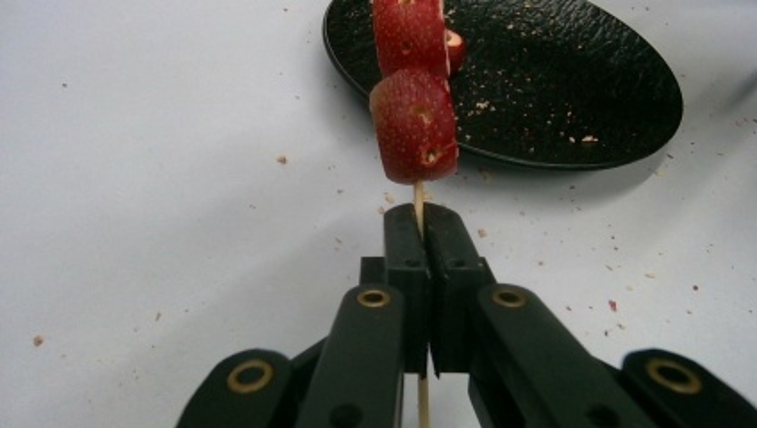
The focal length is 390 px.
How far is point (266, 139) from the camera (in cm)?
18.8
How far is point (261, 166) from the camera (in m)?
0.18
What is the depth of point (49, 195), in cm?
15.6
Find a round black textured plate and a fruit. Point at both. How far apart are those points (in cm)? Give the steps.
Round black textured plate: pixel (566, 91), depth ≈ 22.7 cm
Fruit: pixel (411, 98), depth ≈ 8.3 cm
Difference across the image ≈ 11.4 cm
Depth difference = 22.7 - 8.3 = 14.4 cm
Total distance = √(difference across the image² + depth difference²) = √(11.4² + 14.4²) = 18.4 cm
